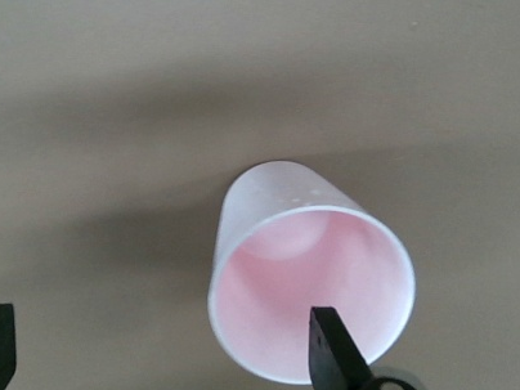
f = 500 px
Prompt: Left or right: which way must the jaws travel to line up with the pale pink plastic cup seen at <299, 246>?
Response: right

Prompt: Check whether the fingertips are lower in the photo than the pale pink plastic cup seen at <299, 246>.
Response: Yes.

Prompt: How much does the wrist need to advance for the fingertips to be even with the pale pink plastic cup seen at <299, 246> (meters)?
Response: Something like 0.093 meters.

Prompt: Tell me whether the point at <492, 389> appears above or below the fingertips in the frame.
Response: The point at <492, 389> appears below the fingertips in the frame.

